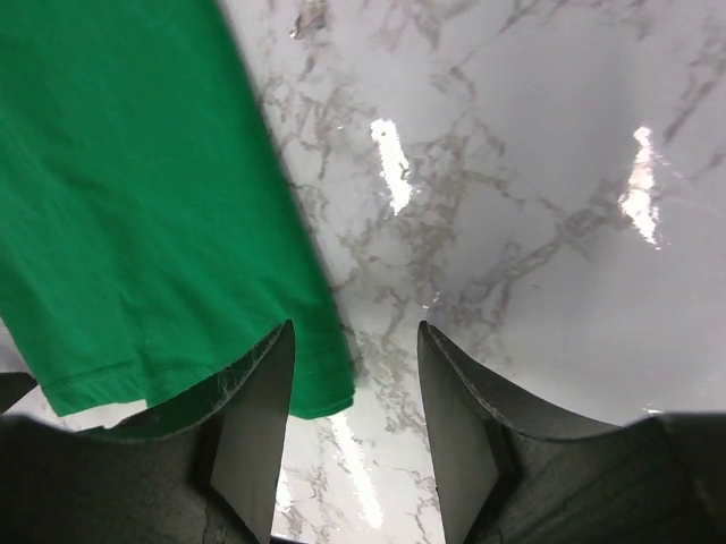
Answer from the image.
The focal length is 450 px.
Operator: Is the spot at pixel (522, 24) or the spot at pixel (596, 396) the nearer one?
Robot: The spot at pixel (522, 24) is nearer the lens.
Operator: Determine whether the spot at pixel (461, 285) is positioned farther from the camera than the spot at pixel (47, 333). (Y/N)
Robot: N.
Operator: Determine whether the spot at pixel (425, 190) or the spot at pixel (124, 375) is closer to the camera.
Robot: The closer one is the spot at pixel (425, 190).
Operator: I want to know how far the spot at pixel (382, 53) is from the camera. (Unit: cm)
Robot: The depth is 12.1 cm.
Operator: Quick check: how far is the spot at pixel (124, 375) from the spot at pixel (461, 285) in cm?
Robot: roughly 18.2 cm
